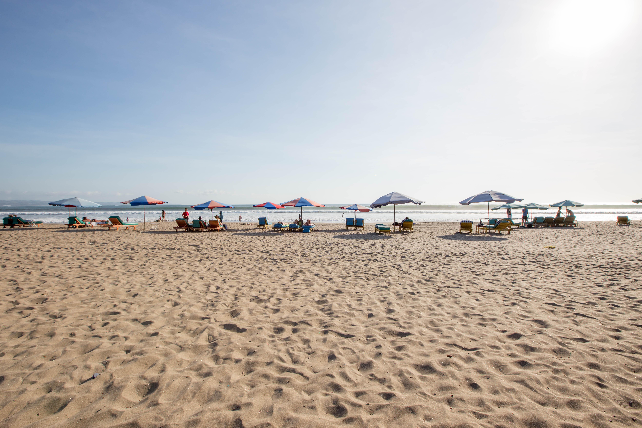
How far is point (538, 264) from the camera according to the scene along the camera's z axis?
705cm

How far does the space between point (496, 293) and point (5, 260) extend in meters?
11.7

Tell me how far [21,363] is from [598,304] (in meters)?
7.55

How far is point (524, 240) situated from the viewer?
11.7 m

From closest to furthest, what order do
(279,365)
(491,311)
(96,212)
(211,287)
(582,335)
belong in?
(279,365) < (582,335) < (491,311) < (211,287) < (96,212)

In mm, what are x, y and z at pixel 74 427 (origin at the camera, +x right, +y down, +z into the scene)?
(-1811, 1572, 1998)

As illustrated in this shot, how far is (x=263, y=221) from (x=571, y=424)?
17.3m

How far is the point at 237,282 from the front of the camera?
18.5ft

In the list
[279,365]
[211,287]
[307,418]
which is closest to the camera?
[307,418]

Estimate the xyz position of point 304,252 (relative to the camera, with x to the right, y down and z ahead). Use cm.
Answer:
(-57, 129, 920)

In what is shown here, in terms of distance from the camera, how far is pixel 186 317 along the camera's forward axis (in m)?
3.91

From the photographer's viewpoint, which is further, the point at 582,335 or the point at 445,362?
the point at 582,335

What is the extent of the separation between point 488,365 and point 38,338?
5.09 meters

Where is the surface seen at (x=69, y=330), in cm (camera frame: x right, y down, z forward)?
(-320, 148, 346)

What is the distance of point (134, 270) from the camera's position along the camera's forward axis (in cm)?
650

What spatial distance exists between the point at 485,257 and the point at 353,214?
39.3m

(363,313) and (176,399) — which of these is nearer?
(176,399)

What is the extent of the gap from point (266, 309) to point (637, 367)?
13.9ft

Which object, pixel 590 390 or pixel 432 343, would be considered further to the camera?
pixel 432 343

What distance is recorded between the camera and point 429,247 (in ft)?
33.0

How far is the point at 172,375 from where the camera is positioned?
2.59 m

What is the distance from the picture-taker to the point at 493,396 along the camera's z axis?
2.30 meters

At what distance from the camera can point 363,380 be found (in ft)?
8.27
